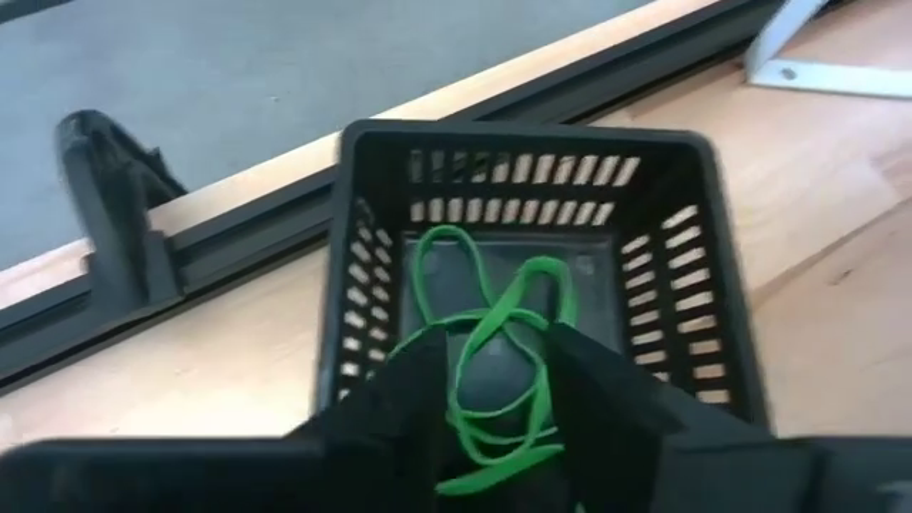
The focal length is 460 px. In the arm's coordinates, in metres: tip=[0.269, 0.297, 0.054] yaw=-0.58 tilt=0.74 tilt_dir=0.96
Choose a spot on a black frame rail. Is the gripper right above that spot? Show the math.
Black frame rail: at (67, 321)
Where the gripper would land: (484, 377)
Offset right in the picture ≈ -0.136 m
Offset up in the picture ≈ 0.014 m
Picture right, in the arm's axes = (cos(yaw), sin(yaw)) = (cos(-0.58), sin(-0.58)) = (0.836, -0.548)
Picture up, in the arm's axes = (-sin(yaw), cos(yaw)) = (0.548, 0.836)
Move = offset right × picture right + offset up × picture up = -0.136 × (0.836, -0.548) + 0.014 × (0.548, 0.836) = (-0.106, 0.086) m
New position = tip + move = (0.269, 0.297) + (-0.106, 0.086) = (0.163, 0.383) m
Length of the move = √((-0.106)² + 0.086²) = 0.136 m
Lined up (within 0.02 m)? 0.136 ≥ 0.02, so no
